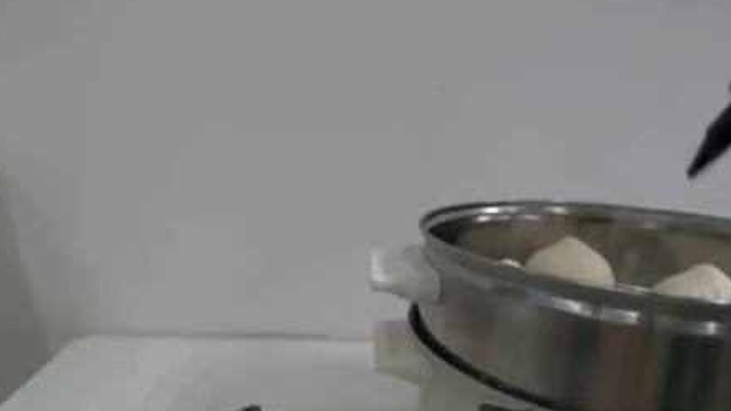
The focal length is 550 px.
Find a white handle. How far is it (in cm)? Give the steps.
Location: (402, 273)
Edge pixels: (371, 274), (437, 274)
Span in pixels = 437 - 371 = 66 px
True span ≈ 4.4 cm
Distance = focal length × true span / span in pixels = 550 × 4.4 / 66 = 36.7 cm
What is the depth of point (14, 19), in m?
0.61
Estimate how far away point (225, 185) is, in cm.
67.6
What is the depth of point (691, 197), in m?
0.69
